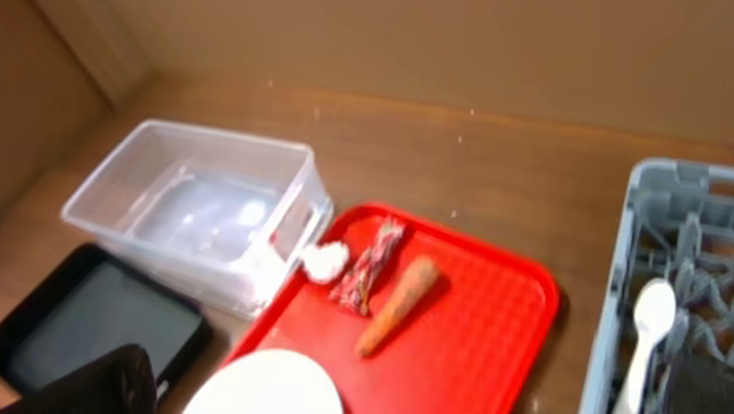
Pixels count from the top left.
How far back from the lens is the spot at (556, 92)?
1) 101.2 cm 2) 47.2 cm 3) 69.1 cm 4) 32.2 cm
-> 3)
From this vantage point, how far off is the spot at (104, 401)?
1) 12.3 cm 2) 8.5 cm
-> 2)
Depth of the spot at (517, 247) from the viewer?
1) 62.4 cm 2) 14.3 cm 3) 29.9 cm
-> 1)
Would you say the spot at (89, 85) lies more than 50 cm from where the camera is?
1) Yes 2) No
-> 1)
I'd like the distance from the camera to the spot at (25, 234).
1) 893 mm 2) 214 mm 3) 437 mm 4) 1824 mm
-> 1)
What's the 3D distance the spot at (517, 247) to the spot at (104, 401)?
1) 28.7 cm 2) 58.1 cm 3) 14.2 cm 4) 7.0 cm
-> 2)
